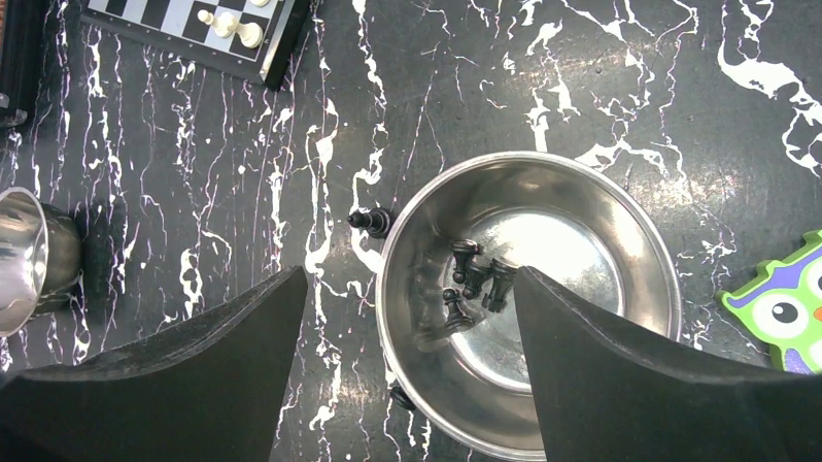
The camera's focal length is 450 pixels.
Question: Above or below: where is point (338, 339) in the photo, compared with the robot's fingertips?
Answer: Below

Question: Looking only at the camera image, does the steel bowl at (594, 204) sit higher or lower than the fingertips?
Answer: Higher

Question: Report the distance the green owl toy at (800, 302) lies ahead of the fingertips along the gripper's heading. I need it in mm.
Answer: Roughly 6 millimetres

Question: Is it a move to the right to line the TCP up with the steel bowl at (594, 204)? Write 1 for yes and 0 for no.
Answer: 1

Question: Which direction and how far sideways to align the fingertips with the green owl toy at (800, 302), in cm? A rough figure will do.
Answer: Right 15 centimetres

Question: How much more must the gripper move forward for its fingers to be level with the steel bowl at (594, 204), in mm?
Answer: Roughly 58 millimetres

